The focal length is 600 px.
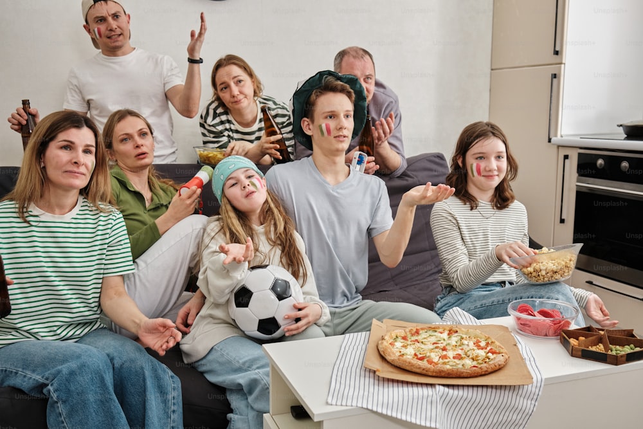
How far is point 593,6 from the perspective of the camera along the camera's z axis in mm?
3301

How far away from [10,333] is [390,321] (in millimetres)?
1043

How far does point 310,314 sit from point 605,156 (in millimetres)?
2001

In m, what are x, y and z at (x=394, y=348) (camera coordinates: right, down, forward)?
(0.17, 0.31, 1.38)

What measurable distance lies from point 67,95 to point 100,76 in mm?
187

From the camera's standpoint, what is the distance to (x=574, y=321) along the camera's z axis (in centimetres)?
166

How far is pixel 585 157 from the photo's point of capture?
3.15m

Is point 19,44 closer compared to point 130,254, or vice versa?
point 130,254

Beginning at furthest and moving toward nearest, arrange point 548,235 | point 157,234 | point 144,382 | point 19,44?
point 548,235
point 19,44
point 157,234
point 144,382

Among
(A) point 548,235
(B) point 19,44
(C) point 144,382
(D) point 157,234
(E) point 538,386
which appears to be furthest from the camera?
(A) point 548,235

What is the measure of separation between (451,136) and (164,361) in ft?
8.66

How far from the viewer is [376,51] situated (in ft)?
11.8

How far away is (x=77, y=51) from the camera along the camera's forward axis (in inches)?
117

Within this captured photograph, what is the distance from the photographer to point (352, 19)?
11.5ft

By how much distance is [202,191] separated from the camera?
7.83ft

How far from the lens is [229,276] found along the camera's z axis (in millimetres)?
1729

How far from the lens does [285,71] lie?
3.38 m

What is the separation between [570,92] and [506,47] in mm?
592

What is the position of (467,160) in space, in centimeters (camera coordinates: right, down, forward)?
(54, -20, 220)

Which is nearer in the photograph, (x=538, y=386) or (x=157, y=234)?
(x=538, y=386)

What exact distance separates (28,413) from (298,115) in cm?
130

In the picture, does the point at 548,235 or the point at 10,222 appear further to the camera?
the point at 548,235

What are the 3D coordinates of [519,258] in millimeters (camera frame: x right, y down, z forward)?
(609, 137, 1839)
